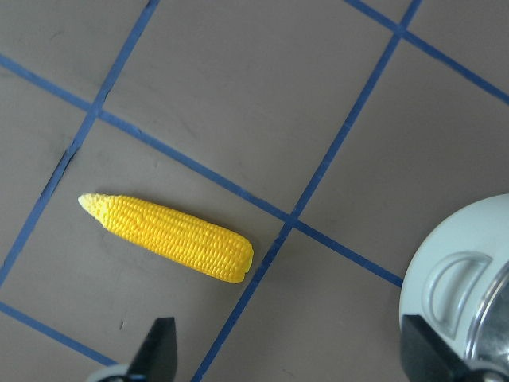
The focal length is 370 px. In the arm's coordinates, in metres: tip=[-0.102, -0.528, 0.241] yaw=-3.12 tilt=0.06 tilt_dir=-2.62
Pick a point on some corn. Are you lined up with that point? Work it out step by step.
Corn: pixel (205, 247)
Going straight down, the gripper lands at: (256, 227)
Offset right in the picture ≈ -0.051 m
Offset up in the picture ≈ -0.010 m
Picture right, in the arm's axes = (cos(yaw), sin(yaw)) = (cos(-3.12), sin(-3.12)) = (-1.000, -0.022)
Picture up, in the arm's axes = (-sin(yaw), cos(yaw)) = (0.022, -1.000)
Move = offset right × picture right + offset up × picture up = -0.051 × (-1.000, -0.022) + (-0.010) × (0.022, -1.000) = (0.051, 0.011) m
New position = tip + move = (-0.102, -0.528) + (0.051, 0.011) = (-0.051, -0.517) m
Length of the move = √(0.051² + 0.011²) = 0.052 m
Lined up (within 0.02 m)? 0.052 ≥ 0.02, so no
